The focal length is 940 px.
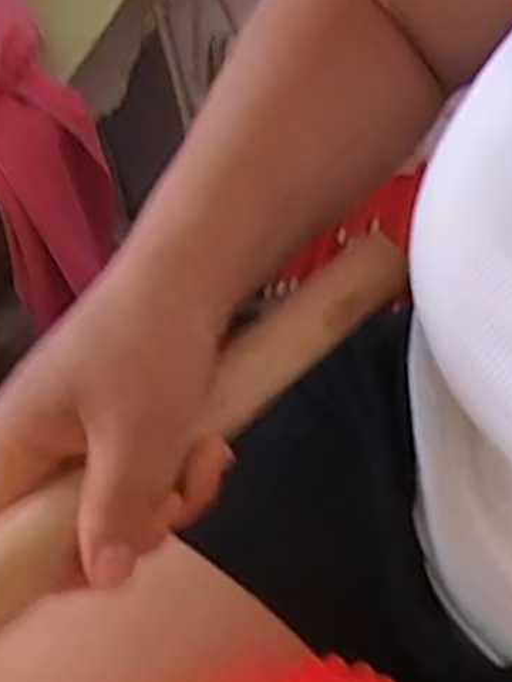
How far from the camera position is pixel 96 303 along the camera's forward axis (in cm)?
33.3

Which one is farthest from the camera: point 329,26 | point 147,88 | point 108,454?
point 147,88

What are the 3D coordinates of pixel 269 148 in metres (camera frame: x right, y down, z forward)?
(0.006, -0.077, 0.393)

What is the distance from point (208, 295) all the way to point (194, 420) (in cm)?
4.6

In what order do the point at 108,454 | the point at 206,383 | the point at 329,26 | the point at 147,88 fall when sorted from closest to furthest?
1. the point at 108,454
2. the point at 206,383
3. the point at 329,26
4. the point at 147,88

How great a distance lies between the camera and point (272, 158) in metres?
0.390

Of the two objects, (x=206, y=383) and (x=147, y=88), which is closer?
(x=206, y=383)

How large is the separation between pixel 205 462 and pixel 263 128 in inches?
5.64

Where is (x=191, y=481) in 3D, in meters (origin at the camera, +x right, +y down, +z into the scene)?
(-0.023, 0.051, 0.339)

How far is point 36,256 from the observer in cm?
57.5

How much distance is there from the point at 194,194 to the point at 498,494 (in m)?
0.169

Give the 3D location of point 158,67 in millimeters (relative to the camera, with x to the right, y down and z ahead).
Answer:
(-79, -223, 812)

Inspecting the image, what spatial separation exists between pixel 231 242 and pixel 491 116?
0.105 metres

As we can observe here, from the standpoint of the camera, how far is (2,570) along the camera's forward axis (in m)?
0.301

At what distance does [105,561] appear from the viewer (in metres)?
0.304

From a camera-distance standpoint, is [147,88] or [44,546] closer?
[44,546]

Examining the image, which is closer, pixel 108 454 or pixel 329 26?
pixel 108 454

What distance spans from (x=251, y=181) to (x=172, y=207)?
1.37 inches

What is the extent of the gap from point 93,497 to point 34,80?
0.344 meters

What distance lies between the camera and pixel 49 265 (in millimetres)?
587

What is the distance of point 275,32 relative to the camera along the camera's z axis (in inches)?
16.67

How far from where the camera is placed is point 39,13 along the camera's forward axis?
618 millimetres

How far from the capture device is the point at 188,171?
1.258 ft
